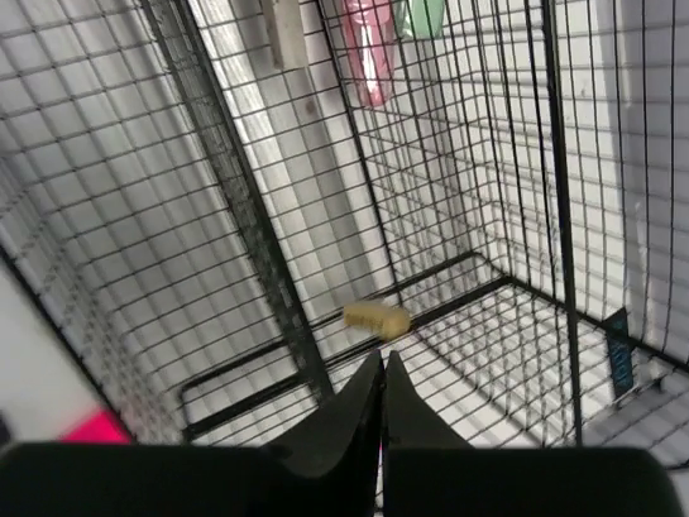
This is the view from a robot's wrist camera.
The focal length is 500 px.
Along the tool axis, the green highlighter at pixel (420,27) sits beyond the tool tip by 0.19 m.
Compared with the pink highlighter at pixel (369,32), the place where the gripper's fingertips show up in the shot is lower.
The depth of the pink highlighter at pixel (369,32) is 0.24 m.
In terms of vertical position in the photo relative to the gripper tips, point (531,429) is further down.
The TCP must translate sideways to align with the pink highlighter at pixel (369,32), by 0.01 m to the left.
